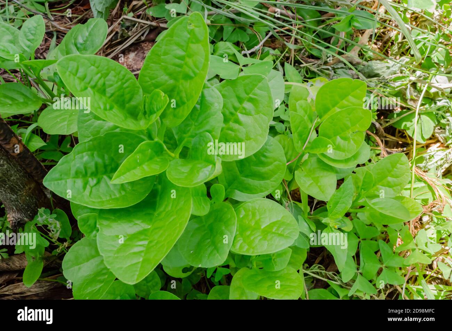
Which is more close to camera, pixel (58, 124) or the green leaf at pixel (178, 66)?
The green leaf at pixel (178, 66).

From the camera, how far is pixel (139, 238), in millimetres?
The camera is 454 mm from pixel (139, 238).

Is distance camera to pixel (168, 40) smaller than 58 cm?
Yes.

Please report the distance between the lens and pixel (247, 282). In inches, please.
Around 21.0 in.

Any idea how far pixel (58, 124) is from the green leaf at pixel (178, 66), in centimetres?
Just about 22.6 cm.

